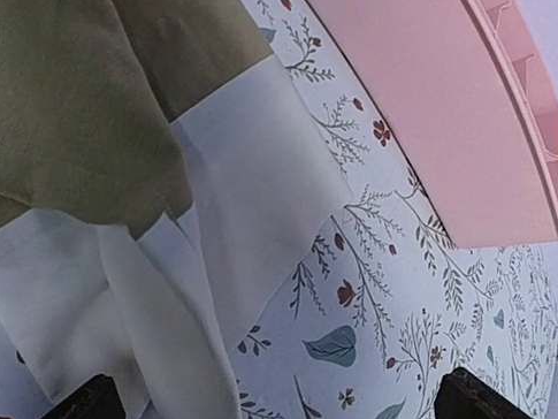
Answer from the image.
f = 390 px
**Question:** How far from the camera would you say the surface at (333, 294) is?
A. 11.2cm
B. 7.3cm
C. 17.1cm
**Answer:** C. 17.1cm

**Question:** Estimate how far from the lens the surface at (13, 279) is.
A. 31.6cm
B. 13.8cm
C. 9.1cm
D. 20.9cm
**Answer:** C. 9.1cm

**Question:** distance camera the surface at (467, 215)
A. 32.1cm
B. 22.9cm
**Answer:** B. 22.9cm

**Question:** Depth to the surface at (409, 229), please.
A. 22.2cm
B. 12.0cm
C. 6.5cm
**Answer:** A. 22.2cm

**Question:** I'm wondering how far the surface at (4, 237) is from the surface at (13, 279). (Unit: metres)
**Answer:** 0.012m

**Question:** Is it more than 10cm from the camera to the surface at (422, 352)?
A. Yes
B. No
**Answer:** A. Yes

